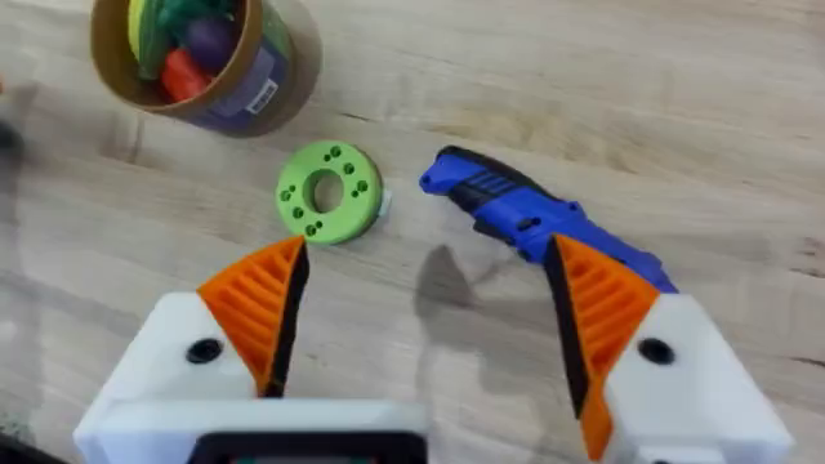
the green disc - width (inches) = 4
